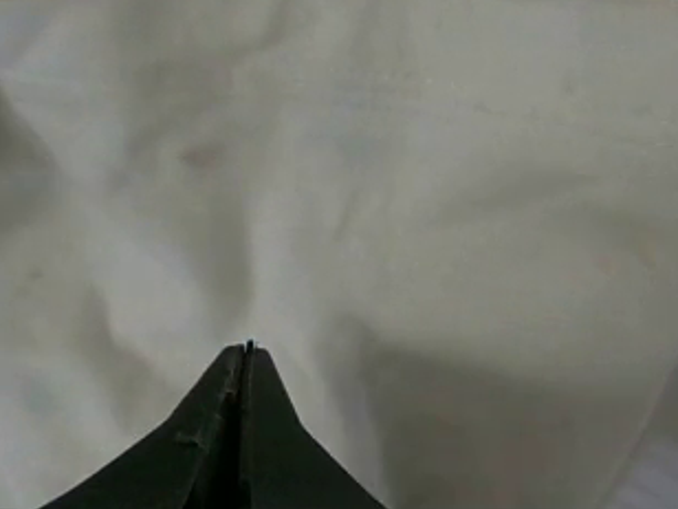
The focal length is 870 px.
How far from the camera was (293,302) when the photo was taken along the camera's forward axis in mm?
175

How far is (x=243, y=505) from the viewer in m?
0.08

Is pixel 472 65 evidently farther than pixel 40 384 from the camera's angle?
No

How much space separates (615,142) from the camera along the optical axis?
0.14 metres

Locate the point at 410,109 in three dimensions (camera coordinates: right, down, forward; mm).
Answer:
(13, -26, 157)

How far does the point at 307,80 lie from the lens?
16.7 centimetres

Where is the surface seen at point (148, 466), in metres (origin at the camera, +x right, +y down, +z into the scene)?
(-0.020, 0.023, 0.092)

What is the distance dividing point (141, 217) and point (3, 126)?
48mm

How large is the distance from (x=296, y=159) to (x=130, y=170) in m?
0.04

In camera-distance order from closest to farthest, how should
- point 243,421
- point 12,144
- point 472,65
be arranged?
point 243,421
point 472,65
point 12,144

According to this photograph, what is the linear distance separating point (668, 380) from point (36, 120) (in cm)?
14.8

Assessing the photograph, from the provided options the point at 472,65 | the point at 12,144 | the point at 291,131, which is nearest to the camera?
the point at 472,65

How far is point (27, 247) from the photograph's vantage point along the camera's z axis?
0.711ft

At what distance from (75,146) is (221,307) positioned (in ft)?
0.17

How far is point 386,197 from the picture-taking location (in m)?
0.16

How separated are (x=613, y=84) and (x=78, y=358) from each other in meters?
0.14

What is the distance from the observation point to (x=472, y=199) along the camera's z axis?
0.15m

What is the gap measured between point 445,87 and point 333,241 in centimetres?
3.7

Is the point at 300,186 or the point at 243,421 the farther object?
the point at 300,186

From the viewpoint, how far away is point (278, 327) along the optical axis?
0.18m

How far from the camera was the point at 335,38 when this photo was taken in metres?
0.16

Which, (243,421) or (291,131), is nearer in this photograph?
(243,421)

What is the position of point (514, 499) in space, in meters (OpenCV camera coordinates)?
(0.033, 0.046, 0.164)
